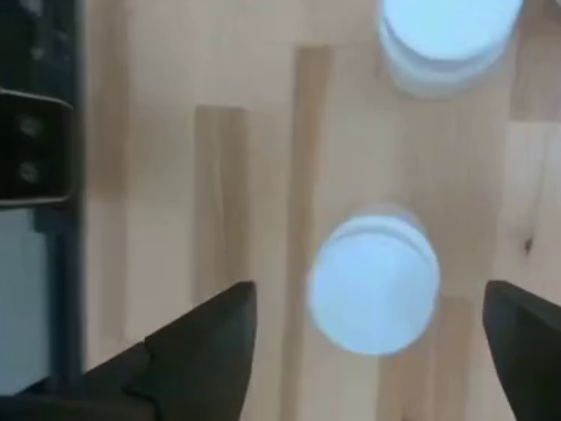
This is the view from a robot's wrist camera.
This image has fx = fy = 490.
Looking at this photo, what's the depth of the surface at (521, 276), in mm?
188 millimetres.
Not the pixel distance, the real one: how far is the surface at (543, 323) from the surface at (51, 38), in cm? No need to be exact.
22 centimetres.
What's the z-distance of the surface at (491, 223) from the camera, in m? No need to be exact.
0.19 metres.
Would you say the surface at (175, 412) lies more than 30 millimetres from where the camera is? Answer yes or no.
Yes.
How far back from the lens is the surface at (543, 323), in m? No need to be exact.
0.08 metres.
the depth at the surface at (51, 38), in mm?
222 millimetres.
